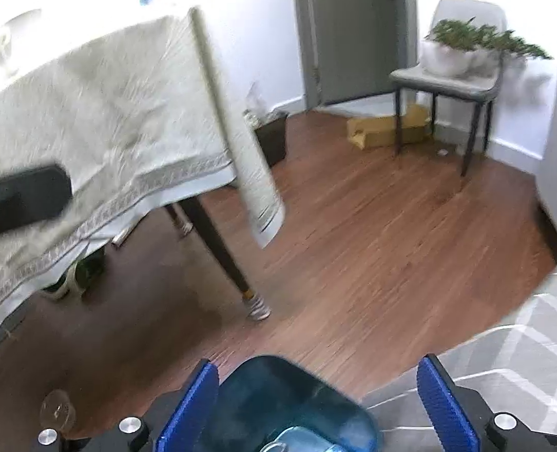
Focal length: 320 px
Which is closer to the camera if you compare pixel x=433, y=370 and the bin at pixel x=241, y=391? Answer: pixel x=433, y=370
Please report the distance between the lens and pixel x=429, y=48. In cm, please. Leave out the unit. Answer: 101.7
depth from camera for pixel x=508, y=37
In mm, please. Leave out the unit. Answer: 848
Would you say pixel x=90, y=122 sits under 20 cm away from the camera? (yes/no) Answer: No.
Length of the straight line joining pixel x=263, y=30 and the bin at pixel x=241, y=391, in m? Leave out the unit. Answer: 2.022
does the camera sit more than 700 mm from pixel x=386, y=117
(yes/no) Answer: Yes.
